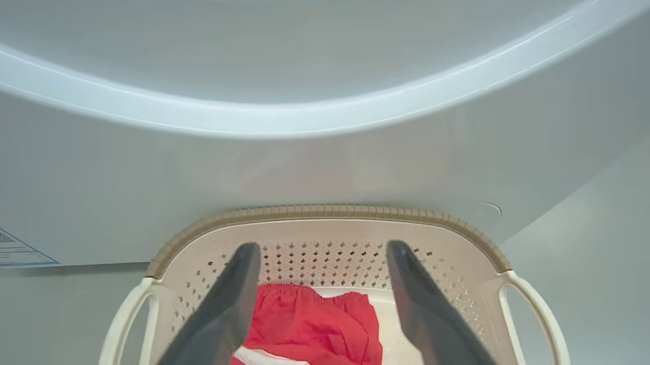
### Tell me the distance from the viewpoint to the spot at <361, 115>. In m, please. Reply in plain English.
From where the picture was taken, the spot at <361, 115> is about 0.172 m away.

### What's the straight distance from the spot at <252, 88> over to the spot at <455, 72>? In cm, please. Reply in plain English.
Measured in 3D, the distance from the spot at <252, 88> to the spot at <455, 72> is 9.8 cm.

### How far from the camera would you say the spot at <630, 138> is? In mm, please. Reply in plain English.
From where the picture was taken, the spot at <630, 138> is about 214 mm away.

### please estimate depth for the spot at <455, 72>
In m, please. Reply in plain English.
Looking through the camera, the spot at <455, 72> is about 0.161 m away.

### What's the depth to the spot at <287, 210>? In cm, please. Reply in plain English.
Relative to the camera, the spot at <287, 210> sits at a depth of 23.3 cm.

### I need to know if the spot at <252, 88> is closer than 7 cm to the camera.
No

